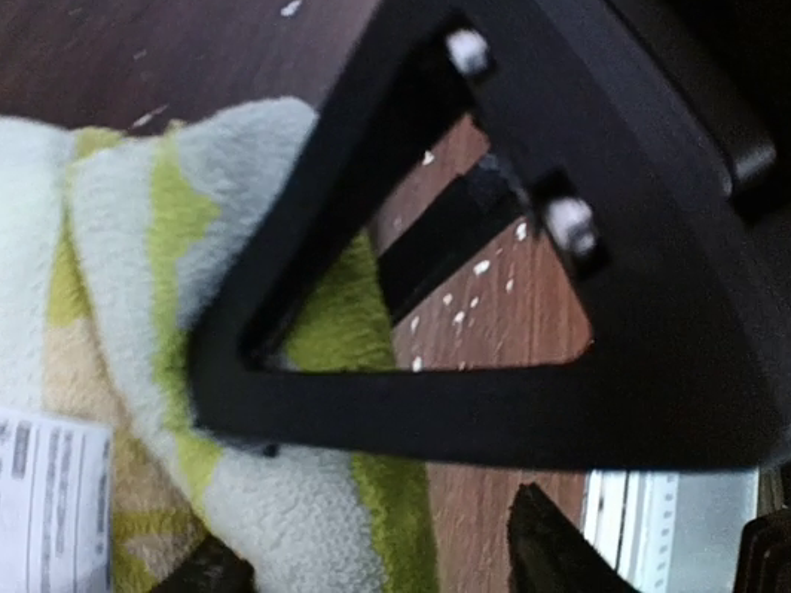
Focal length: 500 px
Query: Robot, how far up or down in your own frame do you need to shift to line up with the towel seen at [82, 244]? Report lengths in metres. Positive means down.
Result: -0.055
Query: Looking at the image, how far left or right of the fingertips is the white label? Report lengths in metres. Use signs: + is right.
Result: -0.068
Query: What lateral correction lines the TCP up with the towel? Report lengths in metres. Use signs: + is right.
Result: -0.057
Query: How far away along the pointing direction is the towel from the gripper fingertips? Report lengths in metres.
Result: 0.009
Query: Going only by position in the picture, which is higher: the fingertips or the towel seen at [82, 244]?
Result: the towel seen at [82, 244]
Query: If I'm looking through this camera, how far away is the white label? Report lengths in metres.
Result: 0.063
